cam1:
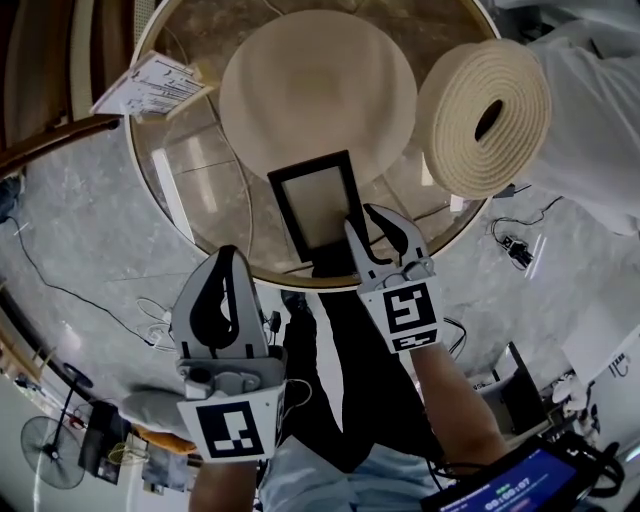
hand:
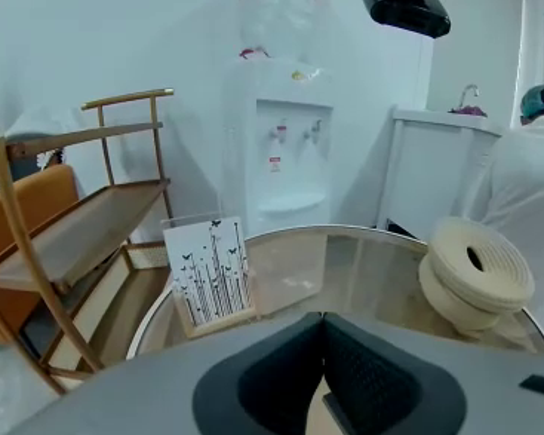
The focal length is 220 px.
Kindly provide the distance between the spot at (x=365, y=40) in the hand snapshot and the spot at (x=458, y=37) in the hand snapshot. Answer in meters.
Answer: 0.876
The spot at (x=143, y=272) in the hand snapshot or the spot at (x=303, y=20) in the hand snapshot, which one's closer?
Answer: spot at (x=303, y=20) in the hand snapshot
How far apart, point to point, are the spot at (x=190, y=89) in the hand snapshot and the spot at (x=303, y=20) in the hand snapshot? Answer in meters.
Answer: 0.569
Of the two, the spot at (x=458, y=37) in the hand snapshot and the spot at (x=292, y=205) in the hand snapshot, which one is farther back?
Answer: spot at (x=458, y=37) in the hand snapshot
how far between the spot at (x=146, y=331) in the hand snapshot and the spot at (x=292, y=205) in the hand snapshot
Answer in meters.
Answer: 0.491
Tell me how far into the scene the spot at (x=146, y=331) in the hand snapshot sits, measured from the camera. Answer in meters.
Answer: 0.268
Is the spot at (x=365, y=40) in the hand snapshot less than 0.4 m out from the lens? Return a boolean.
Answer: False
